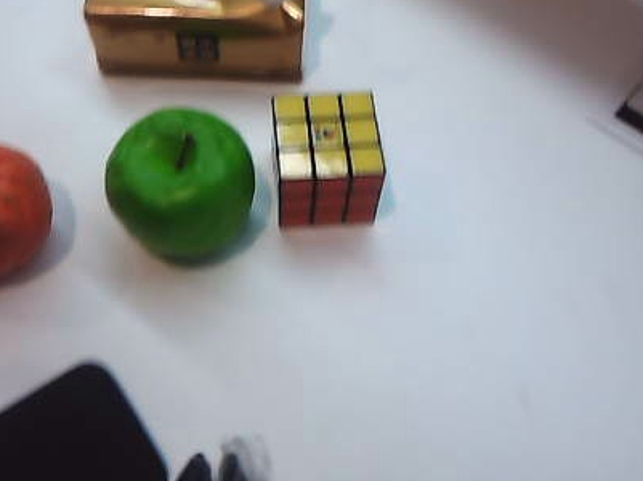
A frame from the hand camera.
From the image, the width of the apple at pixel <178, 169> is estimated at eighty millimetres.
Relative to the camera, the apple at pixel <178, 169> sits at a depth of three hundred seventy-four millimetres.
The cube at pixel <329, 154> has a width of fifty-seven millimetres.
